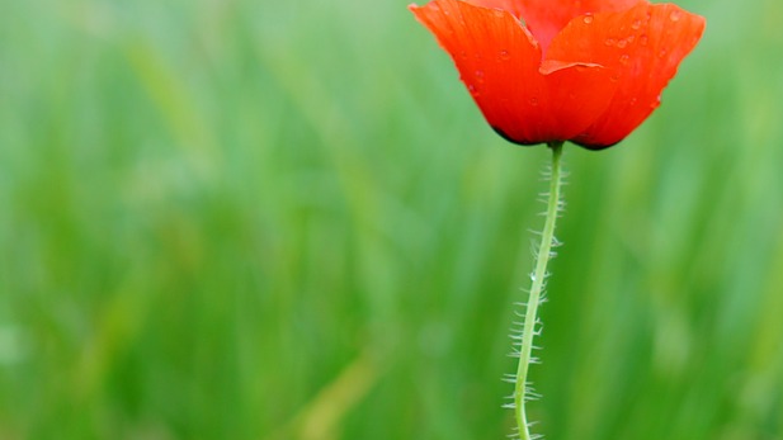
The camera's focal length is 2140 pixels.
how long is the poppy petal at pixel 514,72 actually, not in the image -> Around 4.5 centimeters
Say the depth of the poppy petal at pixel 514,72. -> Around 45.5 centimeters
